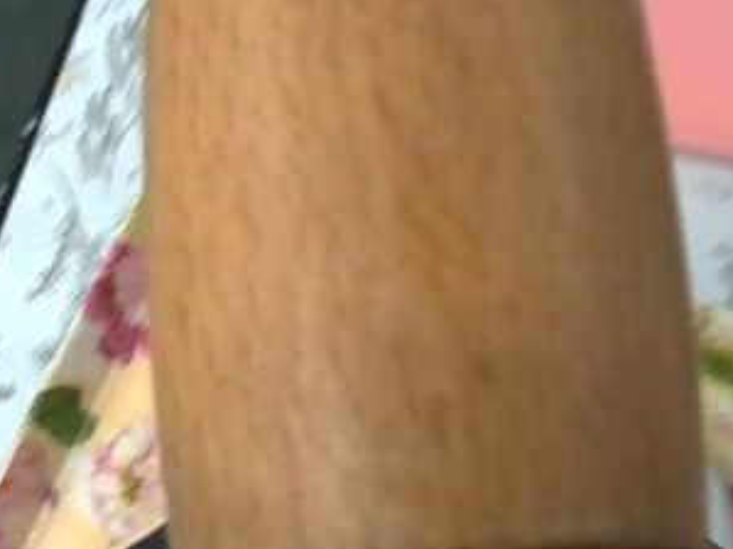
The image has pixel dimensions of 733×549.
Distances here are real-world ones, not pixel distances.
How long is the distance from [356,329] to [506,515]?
13 millimetres

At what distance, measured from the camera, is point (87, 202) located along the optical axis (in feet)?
1.251

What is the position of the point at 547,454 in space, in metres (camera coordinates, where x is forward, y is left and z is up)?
(0.055, -0.010, -0.010)

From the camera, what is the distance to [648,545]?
0.189ft

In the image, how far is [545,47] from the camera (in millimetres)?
63

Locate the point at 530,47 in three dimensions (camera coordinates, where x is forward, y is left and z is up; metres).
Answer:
(0.062, -0.010, 0.013)

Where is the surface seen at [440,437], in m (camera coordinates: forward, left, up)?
(0.055, -0.004, -0.008)

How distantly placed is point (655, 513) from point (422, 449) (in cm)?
1.4

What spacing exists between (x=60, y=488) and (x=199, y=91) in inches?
11.85

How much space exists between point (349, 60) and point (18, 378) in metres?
0.329

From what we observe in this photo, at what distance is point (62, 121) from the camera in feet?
1.303

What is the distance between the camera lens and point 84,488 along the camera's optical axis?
33.9 centimetres

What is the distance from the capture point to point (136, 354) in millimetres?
350

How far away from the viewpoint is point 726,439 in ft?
0.929

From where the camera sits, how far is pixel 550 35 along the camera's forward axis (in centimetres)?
6.3

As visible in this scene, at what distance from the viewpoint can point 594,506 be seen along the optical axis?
56 mm
